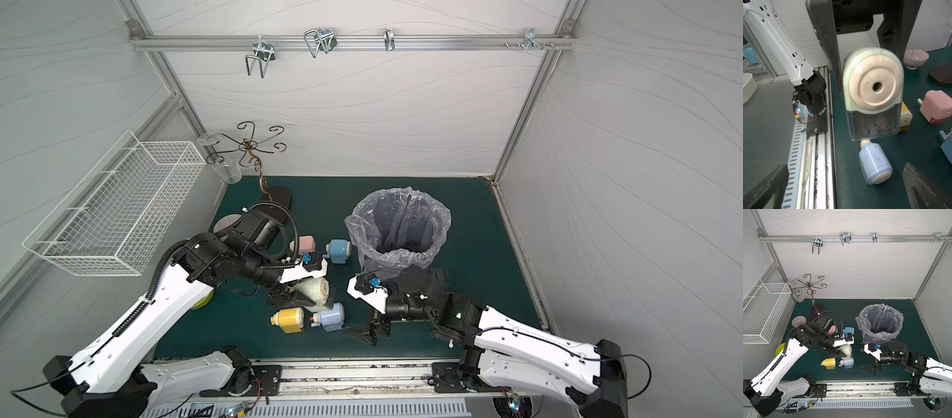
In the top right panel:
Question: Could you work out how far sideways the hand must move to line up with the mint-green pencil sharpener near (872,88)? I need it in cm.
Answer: right by 2.1

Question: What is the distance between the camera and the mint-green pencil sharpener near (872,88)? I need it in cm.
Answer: 9.4

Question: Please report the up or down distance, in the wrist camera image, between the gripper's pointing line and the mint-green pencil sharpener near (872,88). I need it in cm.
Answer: up by 5.6

